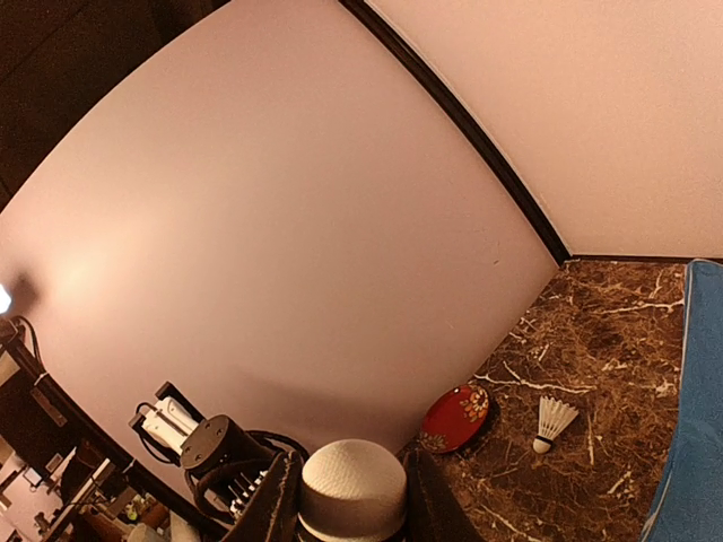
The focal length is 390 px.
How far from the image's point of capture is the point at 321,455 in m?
0.09

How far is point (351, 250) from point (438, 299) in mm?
212

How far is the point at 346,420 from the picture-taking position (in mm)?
738

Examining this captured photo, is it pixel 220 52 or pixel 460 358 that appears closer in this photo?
pixel 220 52

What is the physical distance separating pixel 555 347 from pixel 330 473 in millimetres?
673

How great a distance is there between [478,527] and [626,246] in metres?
0.60

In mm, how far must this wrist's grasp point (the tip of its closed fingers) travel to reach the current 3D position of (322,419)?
679

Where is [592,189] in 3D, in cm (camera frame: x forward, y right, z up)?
(63.7, 46.5, 15.9)

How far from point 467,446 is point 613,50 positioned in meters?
0.67

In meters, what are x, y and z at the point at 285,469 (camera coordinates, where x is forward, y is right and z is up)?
(0.082, -0.016, -0.046)

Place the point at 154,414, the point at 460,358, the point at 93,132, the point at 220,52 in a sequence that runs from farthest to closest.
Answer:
1. the point at 460,358
2. the point at 220,52
3. the point at 93,132
4. the point at 154,414

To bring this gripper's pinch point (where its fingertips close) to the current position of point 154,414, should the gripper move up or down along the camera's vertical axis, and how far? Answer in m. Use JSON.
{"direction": "down", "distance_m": 0.142}

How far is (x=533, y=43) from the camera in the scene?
0.50 metres

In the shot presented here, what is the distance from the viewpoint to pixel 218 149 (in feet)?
2.19

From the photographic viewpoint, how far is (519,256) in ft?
2.75

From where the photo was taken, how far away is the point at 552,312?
0.71 metres

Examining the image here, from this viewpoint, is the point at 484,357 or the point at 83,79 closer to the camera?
the point at 484,357

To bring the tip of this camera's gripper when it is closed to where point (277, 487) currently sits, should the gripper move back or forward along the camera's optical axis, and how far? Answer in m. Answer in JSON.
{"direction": "back", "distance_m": 0.019}

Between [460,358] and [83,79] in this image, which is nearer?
[460,358]

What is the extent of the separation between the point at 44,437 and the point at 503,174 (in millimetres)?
1196

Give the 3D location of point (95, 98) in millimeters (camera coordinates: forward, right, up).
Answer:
(2683, -2268, 1533)

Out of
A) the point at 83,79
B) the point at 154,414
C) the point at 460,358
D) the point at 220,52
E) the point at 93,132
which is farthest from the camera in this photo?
the point at 83,79

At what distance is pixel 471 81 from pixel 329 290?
508 mm

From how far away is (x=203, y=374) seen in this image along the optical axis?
2.194 ft

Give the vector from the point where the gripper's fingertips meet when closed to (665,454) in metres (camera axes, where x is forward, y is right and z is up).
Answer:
(0.226, 0.375, -0.166)

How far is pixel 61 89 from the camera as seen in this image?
7.428 ft

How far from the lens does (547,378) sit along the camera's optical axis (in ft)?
1.93
